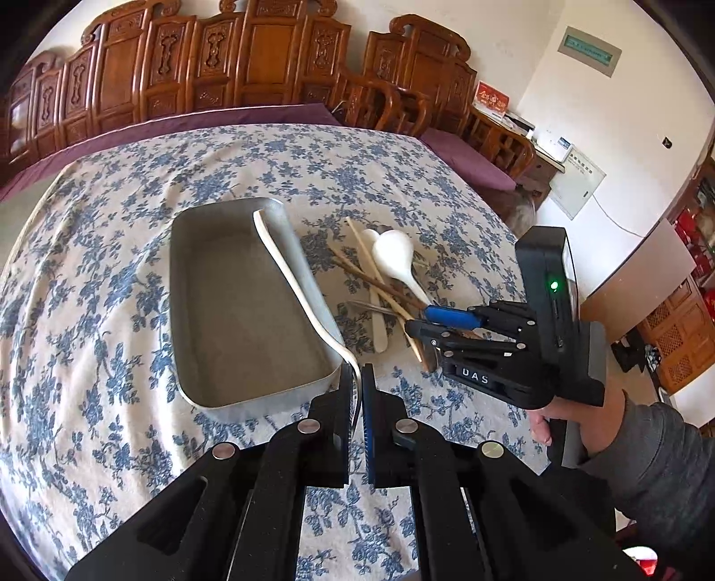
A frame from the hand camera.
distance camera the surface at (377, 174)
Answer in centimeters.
48.0 centimeters.
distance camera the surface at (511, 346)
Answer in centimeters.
17.5 centimeters.
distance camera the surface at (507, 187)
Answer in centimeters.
102.8 centimeters.
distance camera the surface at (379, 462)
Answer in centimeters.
7.1 centimeters.
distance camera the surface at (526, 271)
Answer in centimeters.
12.5 centimeters.
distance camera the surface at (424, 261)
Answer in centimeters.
36.0 centimeters.
